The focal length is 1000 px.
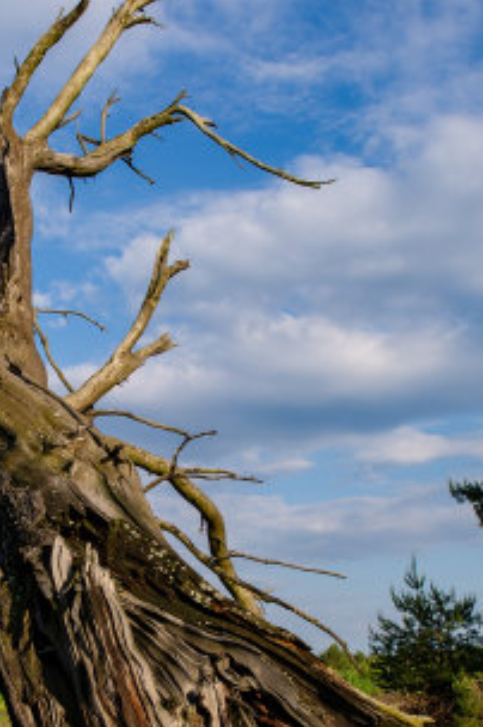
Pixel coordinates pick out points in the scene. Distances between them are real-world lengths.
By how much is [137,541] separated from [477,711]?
16.1 m

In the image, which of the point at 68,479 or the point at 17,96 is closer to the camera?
the point at 68,479

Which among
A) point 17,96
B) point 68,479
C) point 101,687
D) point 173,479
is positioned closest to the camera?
point 101,687

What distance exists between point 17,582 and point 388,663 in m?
17.5

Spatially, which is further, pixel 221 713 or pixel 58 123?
pixel 58 123

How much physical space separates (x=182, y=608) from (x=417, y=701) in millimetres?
16461

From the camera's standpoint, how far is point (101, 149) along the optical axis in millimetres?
7004

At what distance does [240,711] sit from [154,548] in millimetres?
767

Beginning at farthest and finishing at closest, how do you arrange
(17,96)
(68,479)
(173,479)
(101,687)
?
(17,96)
(173,479)
(68,479)
(101,687)

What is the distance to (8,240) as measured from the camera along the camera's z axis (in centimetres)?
585

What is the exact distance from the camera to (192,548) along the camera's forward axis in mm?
4886

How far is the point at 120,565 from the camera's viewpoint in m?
4.07

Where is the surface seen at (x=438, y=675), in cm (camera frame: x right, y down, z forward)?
(400, 630, 1989)

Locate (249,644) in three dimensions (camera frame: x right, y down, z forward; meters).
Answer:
(0.04, 1.16, 4.02)

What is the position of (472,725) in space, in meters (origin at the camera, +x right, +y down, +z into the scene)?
(4.31, 6.74, 18.26)

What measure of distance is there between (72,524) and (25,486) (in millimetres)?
333

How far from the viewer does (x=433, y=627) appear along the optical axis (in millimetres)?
20204

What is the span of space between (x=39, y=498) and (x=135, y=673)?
968 millimetres

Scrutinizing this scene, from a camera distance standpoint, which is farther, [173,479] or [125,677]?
[173,479]

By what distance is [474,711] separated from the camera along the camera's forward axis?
1836 centimetres

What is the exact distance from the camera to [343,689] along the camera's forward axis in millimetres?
4076

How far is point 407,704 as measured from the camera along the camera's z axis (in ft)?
59.8

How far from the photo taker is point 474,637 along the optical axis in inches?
792
